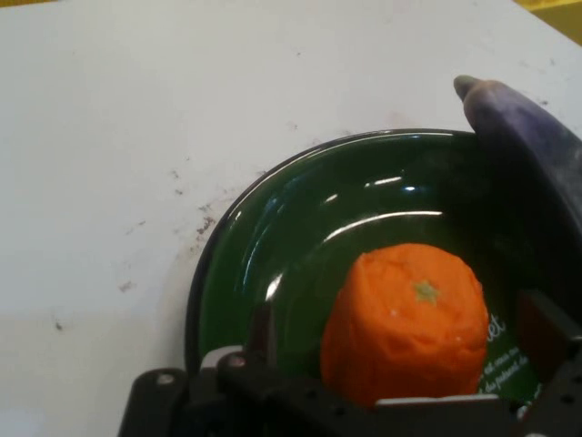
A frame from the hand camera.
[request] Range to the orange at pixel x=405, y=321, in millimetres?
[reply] 177mm
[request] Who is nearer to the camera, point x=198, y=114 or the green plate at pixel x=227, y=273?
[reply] the green plate at pixel x=227, y=273
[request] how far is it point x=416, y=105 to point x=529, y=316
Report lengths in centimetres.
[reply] 22.0cm
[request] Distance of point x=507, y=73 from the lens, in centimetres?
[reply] 39.5cm
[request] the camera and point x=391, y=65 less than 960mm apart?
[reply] yes
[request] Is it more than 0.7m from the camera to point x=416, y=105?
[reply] no
